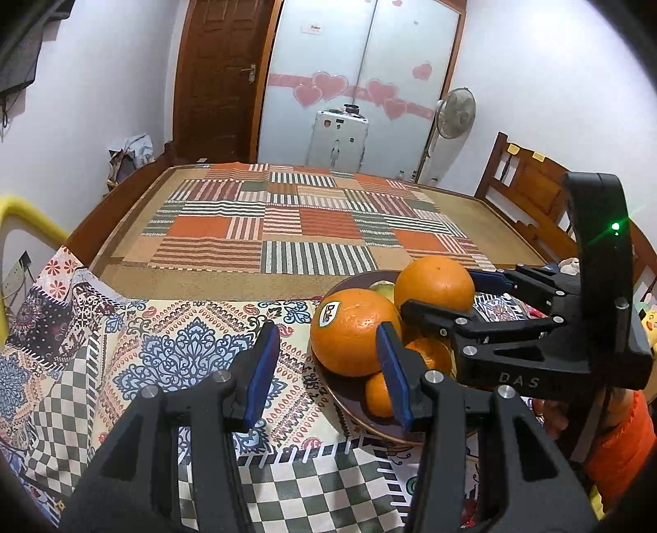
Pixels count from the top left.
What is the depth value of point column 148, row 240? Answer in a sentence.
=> From where the picture was taken, point column 148, row 240 is about 553 millimetres away.
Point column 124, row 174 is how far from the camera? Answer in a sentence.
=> From where the picture was taken, point column 124, row 174 is about 1148 millimetres away.
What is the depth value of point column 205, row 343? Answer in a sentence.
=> Point column 205, row 343 sits 196 millimetres from the camera.
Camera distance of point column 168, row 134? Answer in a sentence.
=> The depth at point column 168, row 134 is 1949 millimetres.
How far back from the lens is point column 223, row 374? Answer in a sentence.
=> The image puts point column 223, row 374 at a depth of 75 millimetres.
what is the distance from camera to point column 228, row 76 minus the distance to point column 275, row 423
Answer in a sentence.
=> Compared with point column 275, row 423, point column 228, row 76 is farther from the lens by 1605 millimetres.
